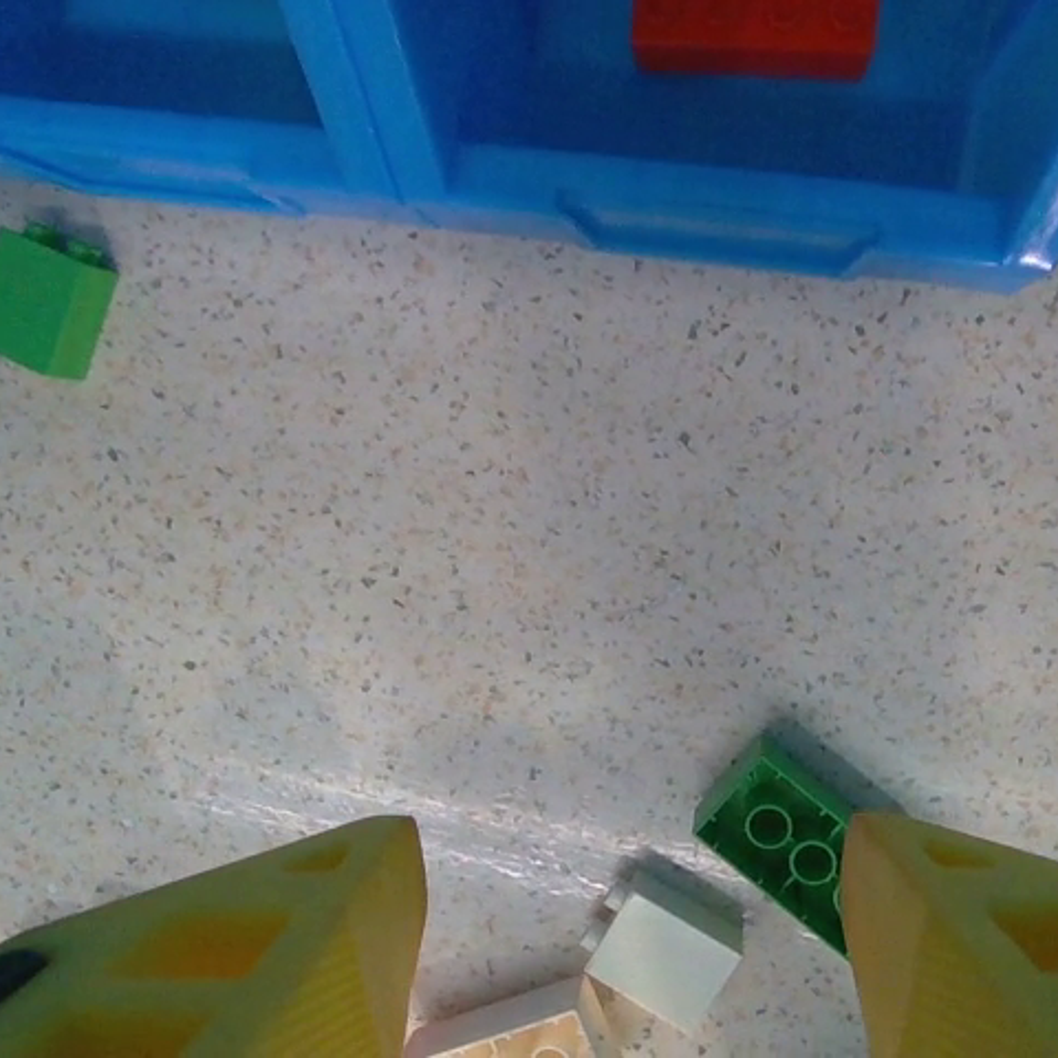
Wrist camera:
How far is the red lego seen at 770,38 from where the picture was taken?
A) 35.8 in
B) 8.8 in
C) 17.7 in
B)
What's the minimum gripper opening that fits around the white lego seen at 666,953?
A) 2.9 in
B) 1.5 in
B)
What's the depth to the green lego seen at 49,285?
A) 10.4 in
B) 1.2 in
C) 2.5 in
D) 5.1 in
A)
